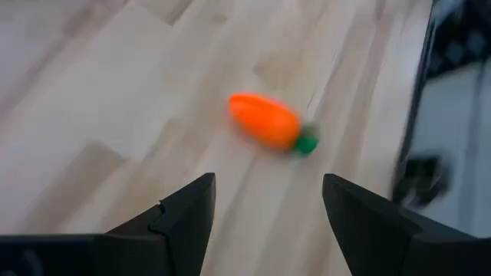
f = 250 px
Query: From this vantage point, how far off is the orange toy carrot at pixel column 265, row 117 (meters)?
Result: About 0.222 meters.
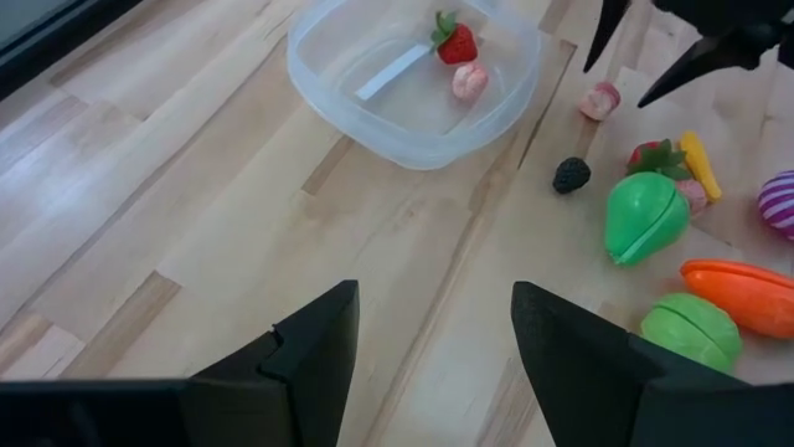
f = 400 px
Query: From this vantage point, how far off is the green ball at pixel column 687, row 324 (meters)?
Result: About 0.225 meters.
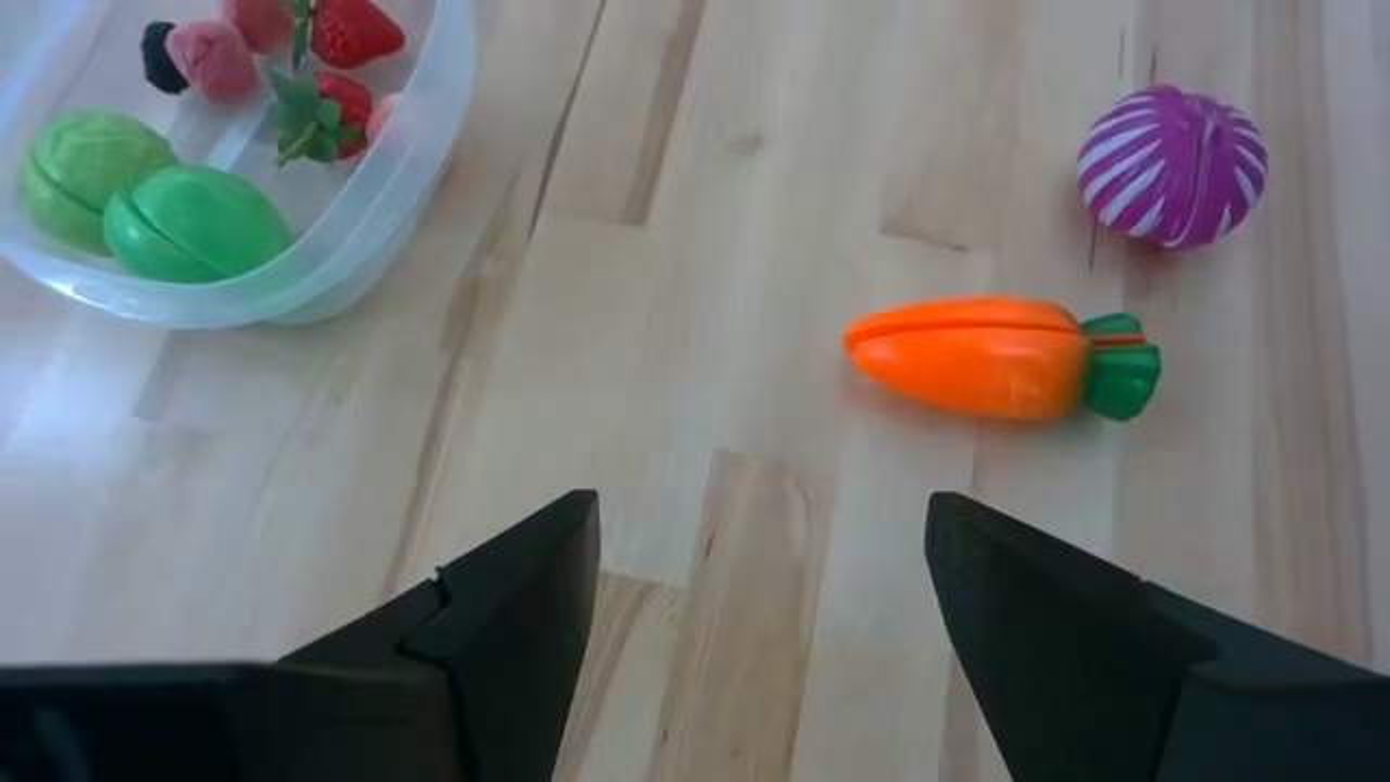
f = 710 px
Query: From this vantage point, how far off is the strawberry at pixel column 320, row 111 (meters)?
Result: About 0.259 meters.
